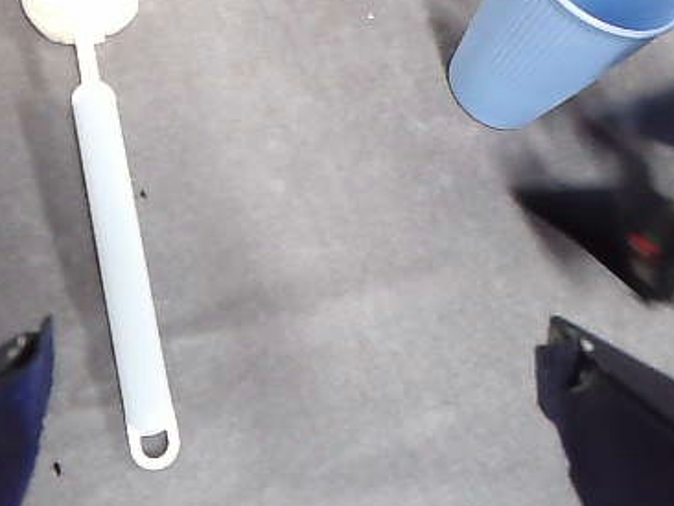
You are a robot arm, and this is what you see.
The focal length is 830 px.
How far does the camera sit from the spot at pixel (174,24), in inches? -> approx. 16.4 in
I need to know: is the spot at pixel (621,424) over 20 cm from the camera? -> no
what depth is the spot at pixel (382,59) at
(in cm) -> approx. 45.1 cm
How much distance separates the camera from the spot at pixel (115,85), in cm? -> approx. 39.4 cm
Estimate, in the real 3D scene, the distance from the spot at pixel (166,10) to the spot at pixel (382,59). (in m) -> approx. 0.119 m
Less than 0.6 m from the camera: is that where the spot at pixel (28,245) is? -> yes
